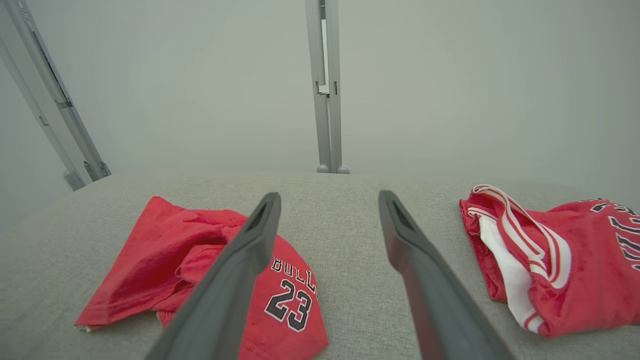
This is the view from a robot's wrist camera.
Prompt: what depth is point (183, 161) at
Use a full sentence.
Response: The range from the camera to point (183, 161) is 0.949 meters.

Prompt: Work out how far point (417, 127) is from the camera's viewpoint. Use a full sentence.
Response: The depth of point (417, 127) is 0.686 meters.

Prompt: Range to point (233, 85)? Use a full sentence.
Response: Relative to the camera, point (233, 85) sits at a depth of 0.756 meters.

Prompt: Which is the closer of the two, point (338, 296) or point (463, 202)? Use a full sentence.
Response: Out of point (338, 296) and point (463, 202), closest to the camera is point (338, 296).

